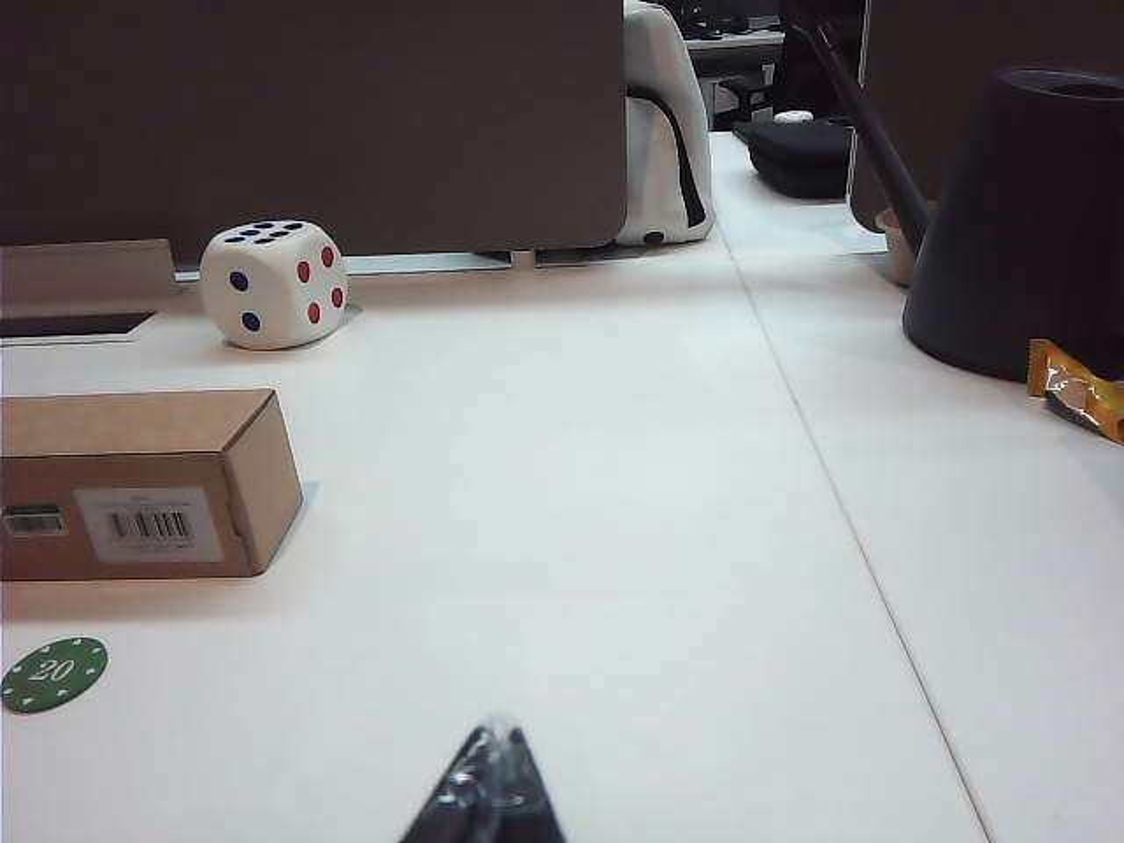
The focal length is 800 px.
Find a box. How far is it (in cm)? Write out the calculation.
Position in the image: (143, 483)
Opposite edges: (147, 392), (153, 578)
Apparent span = √((153 - 147)² + (578 - 392)²) = 186 px
True span ≈ 9.0 cm
Distance = focal length · true span / apparent span = 800 · 9.0 / 186 = 38.7 cm
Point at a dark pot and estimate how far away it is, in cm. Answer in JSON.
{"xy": [1019, 211], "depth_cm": 48.0}
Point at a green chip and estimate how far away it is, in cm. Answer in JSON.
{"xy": [53, 671], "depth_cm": 32.4}
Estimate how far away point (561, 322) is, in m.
0.641
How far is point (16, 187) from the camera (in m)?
0.739
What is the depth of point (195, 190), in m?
0.735
